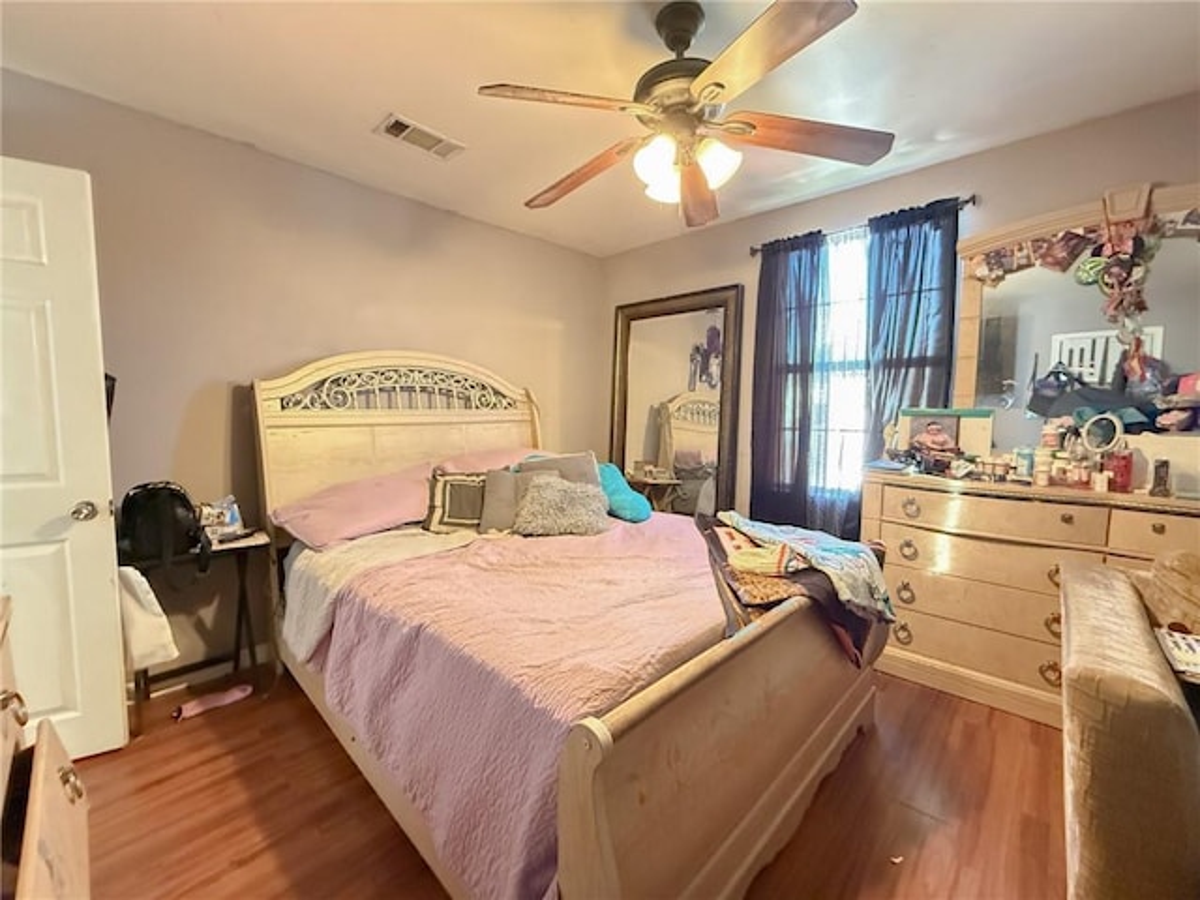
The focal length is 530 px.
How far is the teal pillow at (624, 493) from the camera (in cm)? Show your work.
Opposite edges: (597, 464), (648, 520)
Real span ≈ 40.8 cm
Apparent span = sqrt((648 - 597)^2 + (520 - 464)^2) = 76 px
Depth = focal length * real span / apparent span = 530 * 40.8 / 76 = 284.5 cm
